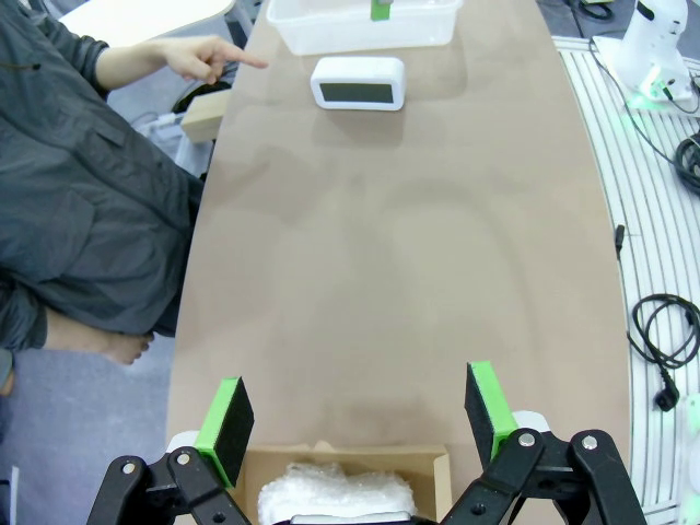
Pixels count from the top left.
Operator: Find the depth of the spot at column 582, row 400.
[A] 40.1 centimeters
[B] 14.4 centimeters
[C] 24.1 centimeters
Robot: [A]
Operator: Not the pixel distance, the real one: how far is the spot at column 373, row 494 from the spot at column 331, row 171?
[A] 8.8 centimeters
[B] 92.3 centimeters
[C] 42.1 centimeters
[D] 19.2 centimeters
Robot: [C]
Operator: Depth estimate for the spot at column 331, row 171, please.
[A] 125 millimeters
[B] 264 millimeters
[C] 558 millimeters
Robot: [C]
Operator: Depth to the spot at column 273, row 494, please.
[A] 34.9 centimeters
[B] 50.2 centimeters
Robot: [A]
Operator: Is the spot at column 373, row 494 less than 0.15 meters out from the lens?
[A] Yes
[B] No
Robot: [B]
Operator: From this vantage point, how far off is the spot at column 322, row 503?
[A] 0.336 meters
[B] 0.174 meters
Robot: [A]
